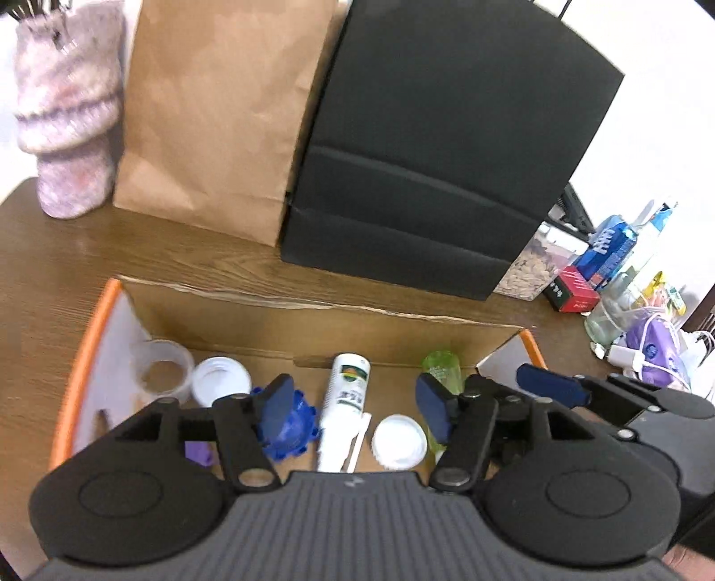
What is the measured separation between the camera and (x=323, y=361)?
0.263 metres

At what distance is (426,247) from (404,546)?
1.037 feet

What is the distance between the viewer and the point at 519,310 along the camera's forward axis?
41.3cm

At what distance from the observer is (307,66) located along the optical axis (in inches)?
9.18

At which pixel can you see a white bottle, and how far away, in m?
(346,402), 0.224 m

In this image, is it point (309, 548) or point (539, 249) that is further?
point (539, 249)

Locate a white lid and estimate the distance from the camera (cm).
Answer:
(399,440), 22.6 cm

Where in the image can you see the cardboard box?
(313, 322)

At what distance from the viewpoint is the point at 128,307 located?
184mm

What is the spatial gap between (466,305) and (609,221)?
0.343 m

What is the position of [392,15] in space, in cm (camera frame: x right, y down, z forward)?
(2.6, -20.7, 17.7)

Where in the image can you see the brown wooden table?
(54, 268)

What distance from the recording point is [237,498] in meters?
0.054

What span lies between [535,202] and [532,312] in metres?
0.181

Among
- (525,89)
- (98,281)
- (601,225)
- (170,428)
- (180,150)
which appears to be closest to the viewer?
(170,428)

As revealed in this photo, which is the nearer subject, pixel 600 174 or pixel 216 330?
pixel 216 330

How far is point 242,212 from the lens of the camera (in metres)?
0.315

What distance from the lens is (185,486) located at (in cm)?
5.1

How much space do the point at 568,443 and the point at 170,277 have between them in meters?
0.311

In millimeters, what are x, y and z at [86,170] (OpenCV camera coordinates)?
(-292, -139, 254)

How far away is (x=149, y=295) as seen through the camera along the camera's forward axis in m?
0.190
